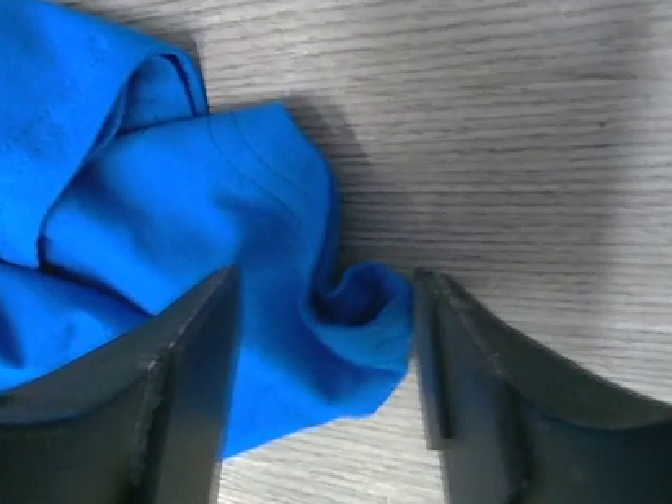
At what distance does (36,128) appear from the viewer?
150 mm

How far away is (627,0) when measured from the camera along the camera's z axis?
111 mm

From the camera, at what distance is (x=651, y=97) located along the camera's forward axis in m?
0.12

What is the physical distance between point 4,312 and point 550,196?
0.473 ft

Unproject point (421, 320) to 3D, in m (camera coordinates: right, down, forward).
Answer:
(0.018, 0.015, 0.139)

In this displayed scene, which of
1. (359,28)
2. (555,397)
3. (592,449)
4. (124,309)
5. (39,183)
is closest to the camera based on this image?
(592,449)

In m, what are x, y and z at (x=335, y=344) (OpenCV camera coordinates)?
(0.000, 0.021, 0.146)

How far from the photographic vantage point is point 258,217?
15.0 centimetres

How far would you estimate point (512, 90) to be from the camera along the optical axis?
12.5cm

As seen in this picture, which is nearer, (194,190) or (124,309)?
(194,190)

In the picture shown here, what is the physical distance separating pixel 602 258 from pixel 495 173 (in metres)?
0.03

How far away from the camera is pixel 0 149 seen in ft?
0.50

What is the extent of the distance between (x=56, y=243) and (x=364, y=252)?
0.261 ft

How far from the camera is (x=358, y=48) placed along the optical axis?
135 millimetres

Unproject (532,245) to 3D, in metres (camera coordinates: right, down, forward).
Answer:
(0.042, -0.001, 0.137)

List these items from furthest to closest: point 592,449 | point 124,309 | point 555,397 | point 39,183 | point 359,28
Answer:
point 124,309, point 39,183, point 359,28, point 555,397, point 592,449

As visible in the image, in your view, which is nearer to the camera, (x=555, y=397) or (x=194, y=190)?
(x=555, y=397)

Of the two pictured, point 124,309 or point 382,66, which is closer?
point 382,66

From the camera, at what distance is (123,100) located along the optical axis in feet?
0.49

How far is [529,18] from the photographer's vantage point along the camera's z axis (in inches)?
4.66

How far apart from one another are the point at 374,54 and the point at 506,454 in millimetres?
91

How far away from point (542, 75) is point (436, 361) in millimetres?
59

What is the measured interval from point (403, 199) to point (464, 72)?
0.105 feet
